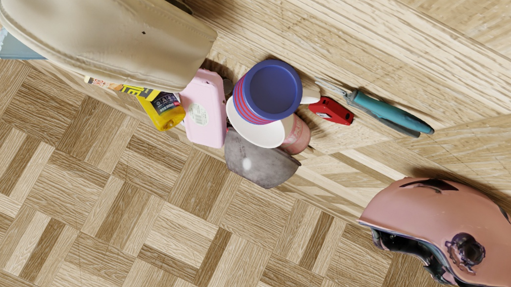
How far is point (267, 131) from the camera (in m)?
0.670
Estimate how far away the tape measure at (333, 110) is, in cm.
63.6
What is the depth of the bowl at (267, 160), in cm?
79.5
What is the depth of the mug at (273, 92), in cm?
58.9
